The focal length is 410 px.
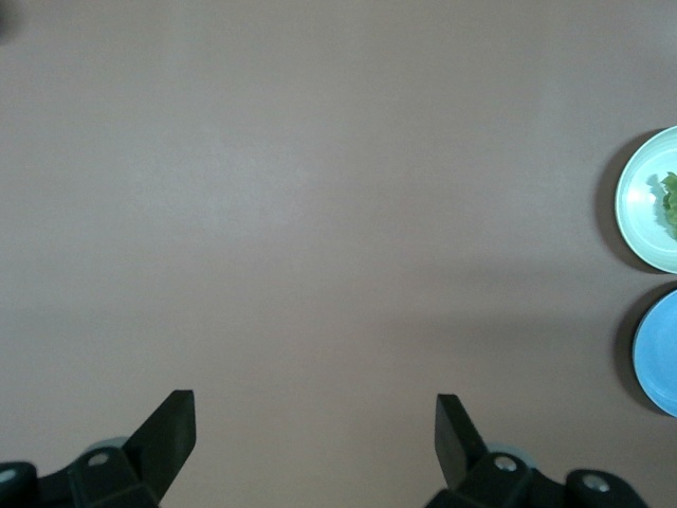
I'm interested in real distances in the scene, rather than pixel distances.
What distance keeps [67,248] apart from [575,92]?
73.9 cm

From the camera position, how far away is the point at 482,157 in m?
0.55

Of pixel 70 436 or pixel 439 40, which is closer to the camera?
pixel 439 40

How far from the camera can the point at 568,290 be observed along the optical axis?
22.13 inches

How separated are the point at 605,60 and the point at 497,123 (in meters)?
0.16

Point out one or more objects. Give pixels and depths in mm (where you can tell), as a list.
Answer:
- dark green lettuce (669, 204)
- mint green plate (639, 201): 544 mm
- empty blue plate (662, 355)

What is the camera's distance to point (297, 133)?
0.56 m

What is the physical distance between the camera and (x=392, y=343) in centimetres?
57.6

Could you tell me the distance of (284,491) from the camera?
23.47 inches

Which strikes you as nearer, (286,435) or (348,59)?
(348,59)

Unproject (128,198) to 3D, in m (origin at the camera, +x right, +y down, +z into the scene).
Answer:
(-0.302, -0.085, 0.577)

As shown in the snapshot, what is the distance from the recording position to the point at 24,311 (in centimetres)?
59.4

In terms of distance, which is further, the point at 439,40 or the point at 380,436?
the point at 380,436

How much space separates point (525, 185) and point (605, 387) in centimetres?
30.5

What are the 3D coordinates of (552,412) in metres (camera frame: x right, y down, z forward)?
(0.297, 0.217, 0.574)

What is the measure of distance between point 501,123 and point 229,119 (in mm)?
372

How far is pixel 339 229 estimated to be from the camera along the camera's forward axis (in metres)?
0.57

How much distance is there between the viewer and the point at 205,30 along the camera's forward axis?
0.56 meters
